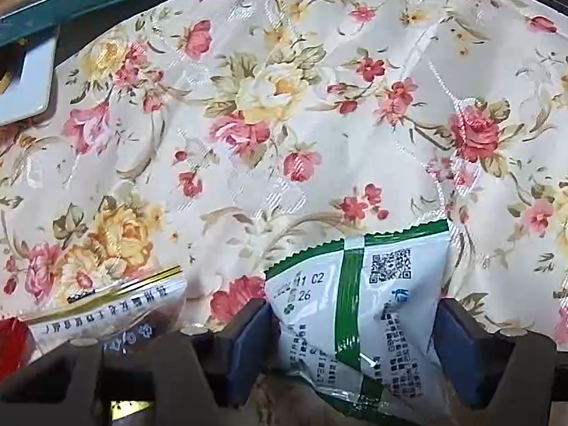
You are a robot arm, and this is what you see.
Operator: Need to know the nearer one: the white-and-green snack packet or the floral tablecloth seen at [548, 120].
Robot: the white-and-green snack packet
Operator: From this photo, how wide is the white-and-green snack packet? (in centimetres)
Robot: 4.0 cm
